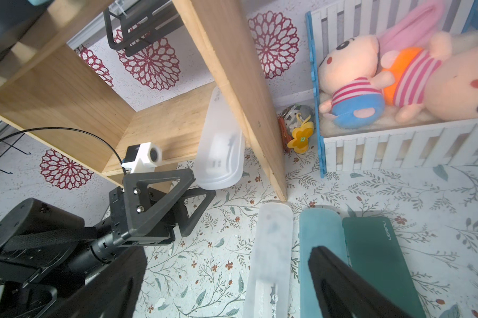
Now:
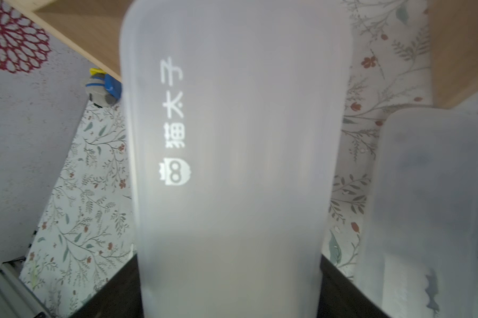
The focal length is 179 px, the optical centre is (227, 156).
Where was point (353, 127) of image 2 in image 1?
[250, 212]
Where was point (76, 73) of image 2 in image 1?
[106, 183]
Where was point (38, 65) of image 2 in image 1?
[84, 183]
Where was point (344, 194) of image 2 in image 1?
[246, 250]
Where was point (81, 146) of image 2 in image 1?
hidden
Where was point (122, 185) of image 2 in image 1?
hidden
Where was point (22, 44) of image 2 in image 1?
[79, 171]
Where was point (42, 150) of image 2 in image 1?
hidden
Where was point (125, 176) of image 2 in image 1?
hidden
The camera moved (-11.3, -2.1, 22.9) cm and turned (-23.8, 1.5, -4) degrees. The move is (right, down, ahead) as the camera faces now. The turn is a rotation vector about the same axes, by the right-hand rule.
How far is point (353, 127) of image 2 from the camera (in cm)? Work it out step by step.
Match in image 1: (250, 212)
Lens distortion: small
Corrected for the turn = (250, 212) rotated by (23.8, -1.5, 4) degrees = (243, 137)
Disparity in x = 243 - 353 = -110 px
Pixels from centre = 243 - 227 = 16 px
Depth = (focal length × move right - pixels from centre × move ahead) / disparity = (179 × (-11.3) - 16 × 22.9) / (-110) = (-2022.7 - 366.4) / (-110) = -2389.1 / (-110) = 21.7 cm
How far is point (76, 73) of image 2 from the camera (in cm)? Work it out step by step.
Match in image 1: (106, 183)
Lens distortion: small, but non-square pixels can throw off triangulation
Depth ≈ 53.0 cm
